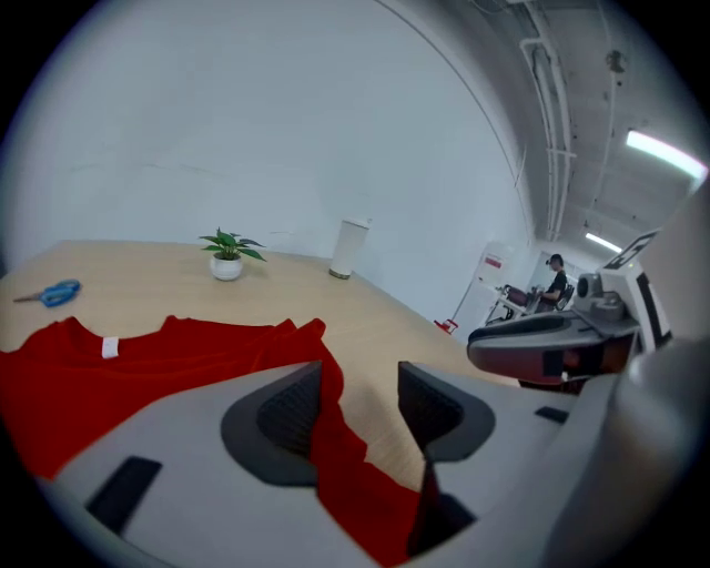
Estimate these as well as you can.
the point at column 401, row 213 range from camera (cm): 78.4
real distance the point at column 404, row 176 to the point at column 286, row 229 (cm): 58.2
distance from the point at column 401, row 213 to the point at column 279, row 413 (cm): 86.7
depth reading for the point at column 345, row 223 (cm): 45.1
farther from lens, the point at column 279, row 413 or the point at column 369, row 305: point at column 369, row 305
